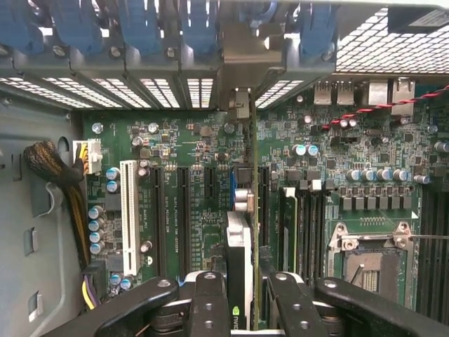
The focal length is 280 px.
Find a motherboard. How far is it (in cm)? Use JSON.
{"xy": [340, 184], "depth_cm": 22.7}
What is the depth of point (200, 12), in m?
0.090
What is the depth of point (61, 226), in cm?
18.9
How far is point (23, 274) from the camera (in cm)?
14.9
